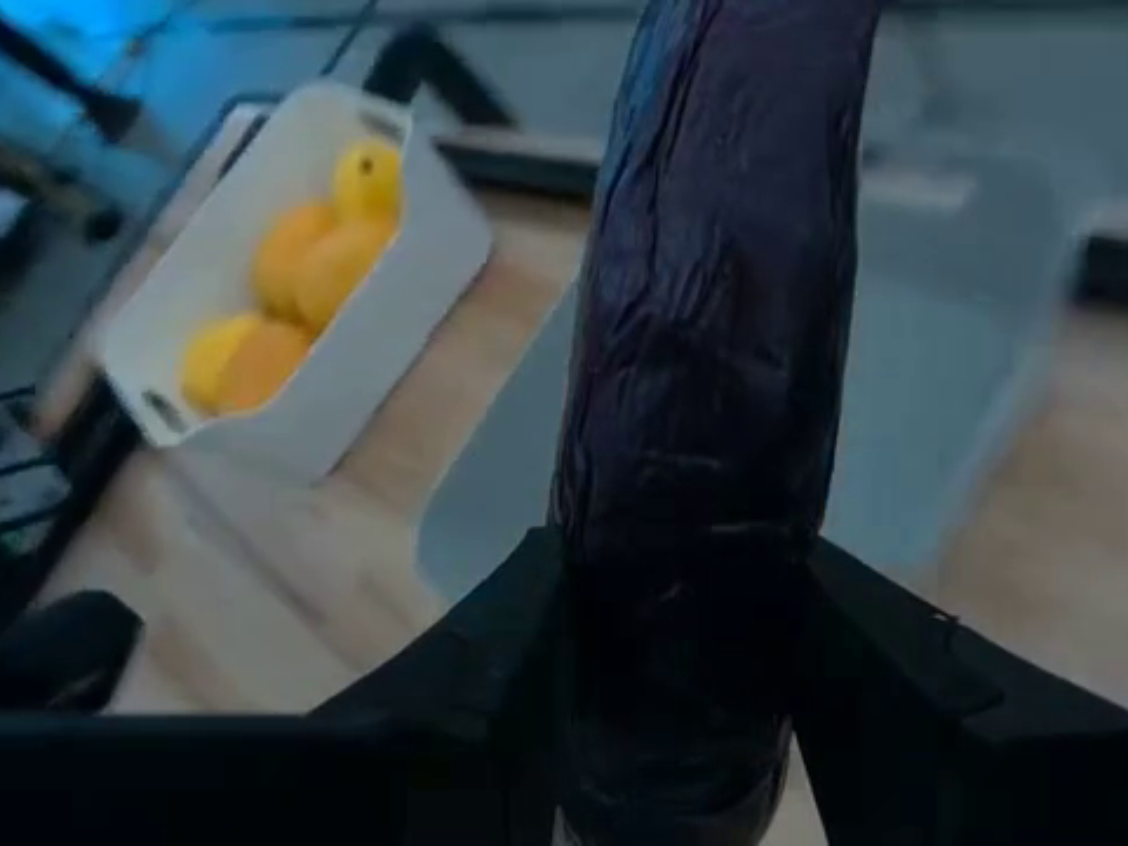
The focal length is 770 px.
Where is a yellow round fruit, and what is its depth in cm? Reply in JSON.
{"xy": [210, 351], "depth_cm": 41.1}
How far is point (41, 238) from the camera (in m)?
2.881
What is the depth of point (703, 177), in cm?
8.5
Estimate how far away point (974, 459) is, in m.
0.251
